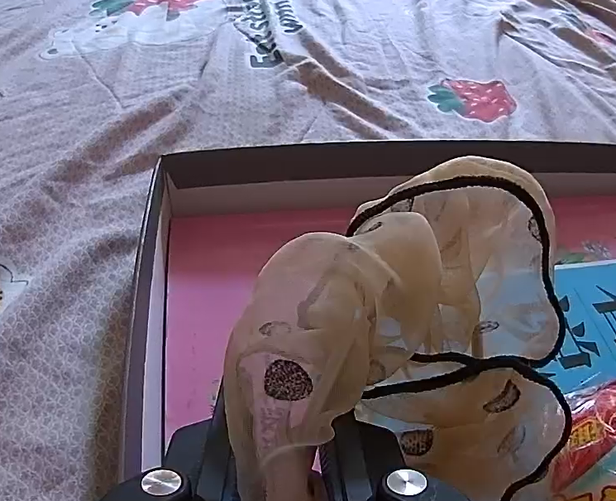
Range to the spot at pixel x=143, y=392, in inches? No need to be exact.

5

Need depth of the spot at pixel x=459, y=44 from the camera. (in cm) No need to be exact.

40

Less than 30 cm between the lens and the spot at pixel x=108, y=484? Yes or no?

yes

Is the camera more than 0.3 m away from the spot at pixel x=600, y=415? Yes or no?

no

